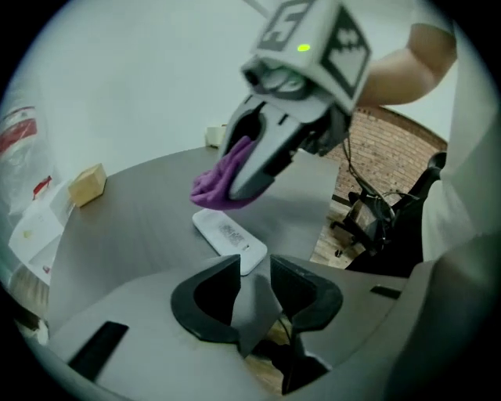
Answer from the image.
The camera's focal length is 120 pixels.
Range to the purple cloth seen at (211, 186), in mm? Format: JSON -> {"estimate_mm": 120}
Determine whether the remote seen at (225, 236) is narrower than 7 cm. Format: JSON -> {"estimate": true}
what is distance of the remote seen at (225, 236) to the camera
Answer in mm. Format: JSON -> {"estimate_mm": 164}
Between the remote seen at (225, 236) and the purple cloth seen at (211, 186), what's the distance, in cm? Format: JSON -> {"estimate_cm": 8.1}
